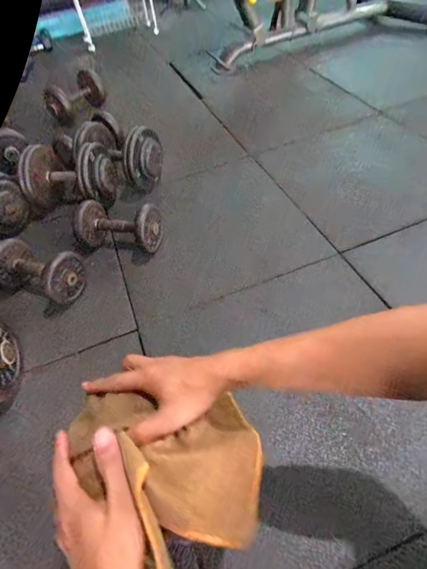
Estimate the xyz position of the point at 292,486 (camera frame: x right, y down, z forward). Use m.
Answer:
(0.123, 0.313, 0.527)

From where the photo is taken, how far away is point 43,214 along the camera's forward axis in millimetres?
891

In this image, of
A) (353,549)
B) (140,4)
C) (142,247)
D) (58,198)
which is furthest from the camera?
(140,4)

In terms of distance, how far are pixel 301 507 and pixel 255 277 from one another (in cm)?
44.0

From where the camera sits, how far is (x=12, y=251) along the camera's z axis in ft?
2.724

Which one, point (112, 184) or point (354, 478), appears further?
point (112, 184)

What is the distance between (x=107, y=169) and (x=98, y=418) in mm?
748

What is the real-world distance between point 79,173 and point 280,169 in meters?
0.612

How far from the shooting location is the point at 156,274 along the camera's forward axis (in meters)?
0.834

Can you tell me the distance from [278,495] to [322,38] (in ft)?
5.102

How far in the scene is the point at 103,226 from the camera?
2.851 ft

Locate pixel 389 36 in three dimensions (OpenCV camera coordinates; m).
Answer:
(0.729, -1.029, 1.410)

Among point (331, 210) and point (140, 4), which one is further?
point (140, 4)

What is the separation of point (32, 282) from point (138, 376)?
1.878ft

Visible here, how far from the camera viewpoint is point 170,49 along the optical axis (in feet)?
5.680

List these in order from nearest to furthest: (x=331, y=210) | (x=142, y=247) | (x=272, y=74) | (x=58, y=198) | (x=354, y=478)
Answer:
(x=354, y=478), (x=142, y=247), (x=58, y=198), (x=331, y=210), (x=272, y=74)

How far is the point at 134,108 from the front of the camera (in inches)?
79.27

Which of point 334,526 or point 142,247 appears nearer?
point 334,526

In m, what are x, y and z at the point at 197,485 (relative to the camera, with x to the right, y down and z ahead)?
(-0.015, 0.184, 0.311)

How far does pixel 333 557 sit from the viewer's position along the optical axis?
47.1 centimetres

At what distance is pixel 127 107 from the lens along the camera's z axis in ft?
6.635

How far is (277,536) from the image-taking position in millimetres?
489

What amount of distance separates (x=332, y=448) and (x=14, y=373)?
0.591 m
